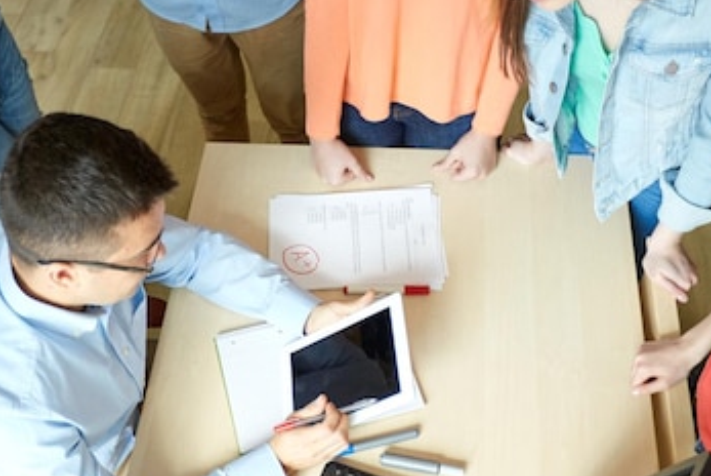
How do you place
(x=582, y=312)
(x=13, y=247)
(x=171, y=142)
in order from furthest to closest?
(x=171, y=142), (x=582, y=312), (x=13, y=247)

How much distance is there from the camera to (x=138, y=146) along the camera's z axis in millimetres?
1270

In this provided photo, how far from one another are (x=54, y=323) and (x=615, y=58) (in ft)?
3.05

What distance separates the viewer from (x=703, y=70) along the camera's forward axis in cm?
138

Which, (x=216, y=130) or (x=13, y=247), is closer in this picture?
(x=13, y=247)

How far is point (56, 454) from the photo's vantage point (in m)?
1.20

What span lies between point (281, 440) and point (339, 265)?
386 millimetres

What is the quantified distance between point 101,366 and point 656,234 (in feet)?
3.10

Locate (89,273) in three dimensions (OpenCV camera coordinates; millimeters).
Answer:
(-371, 50, 1242)

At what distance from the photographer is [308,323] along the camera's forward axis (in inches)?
57.7

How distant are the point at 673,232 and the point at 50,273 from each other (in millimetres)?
1002

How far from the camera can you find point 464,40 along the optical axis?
162 cm

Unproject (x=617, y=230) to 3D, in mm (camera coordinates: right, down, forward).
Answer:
(455, -11, 1612)

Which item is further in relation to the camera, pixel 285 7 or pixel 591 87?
pixel 285 7

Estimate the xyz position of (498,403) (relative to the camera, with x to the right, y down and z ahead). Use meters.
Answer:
(0.22, 0.25, 1.40)

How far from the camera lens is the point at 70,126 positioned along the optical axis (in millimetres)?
1241

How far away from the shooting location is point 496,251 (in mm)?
1594

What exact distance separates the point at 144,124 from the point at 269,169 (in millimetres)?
1399

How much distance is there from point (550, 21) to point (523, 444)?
0.67m

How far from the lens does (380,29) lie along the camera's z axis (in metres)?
1.60

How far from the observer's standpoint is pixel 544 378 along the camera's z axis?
1.43 meters

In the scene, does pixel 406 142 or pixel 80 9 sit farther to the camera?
pixel 80 9

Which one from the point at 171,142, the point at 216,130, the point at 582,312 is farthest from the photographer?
the point at 171,142
